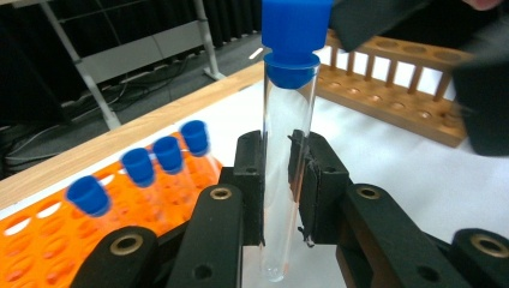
- Scanning the image column by column from right to left, which do you reach first, the test tube @ (294, 36) or the blue cap @ (85, 195)?
- The test tube.
- If you scanned the image starting at its left edge, which would you reach last, the test tube @ (294, 36) or the blue cap @ (85, 195)?
- The test tube.
- Suppose the blue cap @ (85, 195) and the test tube @ (294, 36) were aligned directly in front of the lens, one behind the other. Which would hide the other, the blue cap @ (85, 195) or the test tube @ (294, 36)?
- The test tube.
- In a camera coordinate system whose z axis points into the scene, would the blue cap @ (85, 195) sit at a lower z than the test tube @ (294, 36)?
- No.
